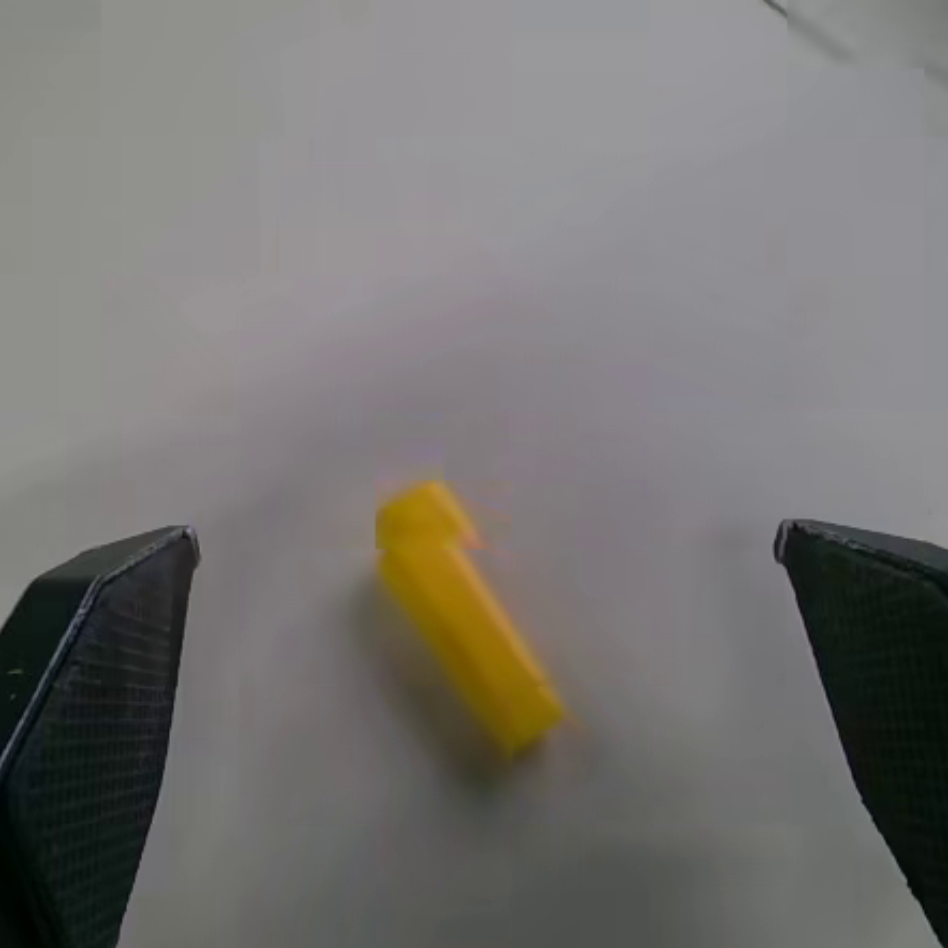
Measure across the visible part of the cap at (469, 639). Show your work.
Physical span ≈ 3.8 cm
Edges: (395, 493), (525, 749)
Span in the image = sqrt((525 - 395)^2 + (749 - 493)^2) = 287 px
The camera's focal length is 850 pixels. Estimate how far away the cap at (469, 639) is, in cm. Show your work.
Distance from the camera = focal length * physical span / span in the image = 850 * 3.8 / 287 = 11.3 cm
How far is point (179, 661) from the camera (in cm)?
9.8
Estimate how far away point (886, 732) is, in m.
0.080
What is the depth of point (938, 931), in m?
0.072
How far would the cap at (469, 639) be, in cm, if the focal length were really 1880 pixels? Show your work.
Distance from the camera = focal length * physical span / span in the image = 1880 * 3.8 / 287 = 24.9 cm
